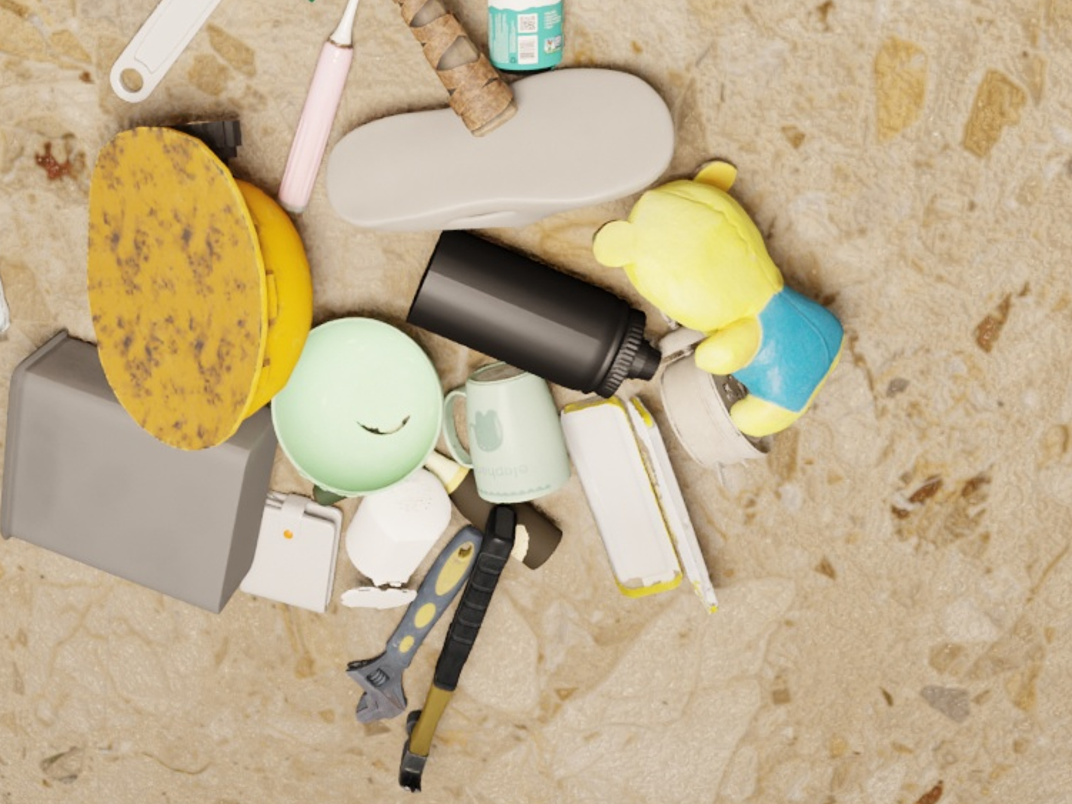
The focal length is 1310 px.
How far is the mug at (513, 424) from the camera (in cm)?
112.8
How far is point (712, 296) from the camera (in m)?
0.956
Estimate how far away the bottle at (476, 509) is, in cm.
117.8
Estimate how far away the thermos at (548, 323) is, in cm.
106.3
